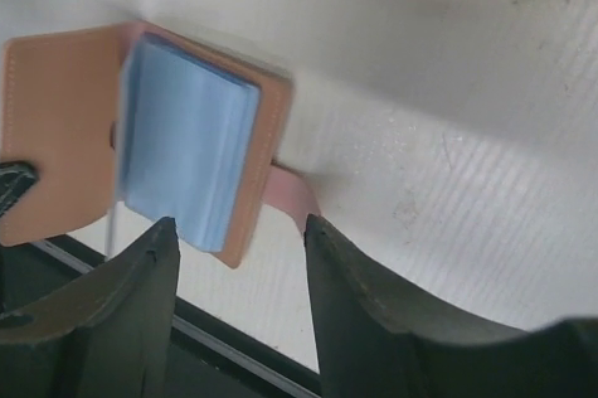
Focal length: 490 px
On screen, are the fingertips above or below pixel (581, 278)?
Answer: above
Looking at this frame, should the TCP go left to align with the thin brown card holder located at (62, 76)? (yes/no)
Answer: yes
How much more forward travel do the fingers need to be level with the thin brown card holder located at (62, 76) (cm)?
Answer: 8.0 cm
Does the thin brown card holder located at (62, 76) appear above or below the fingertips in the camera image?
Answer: above
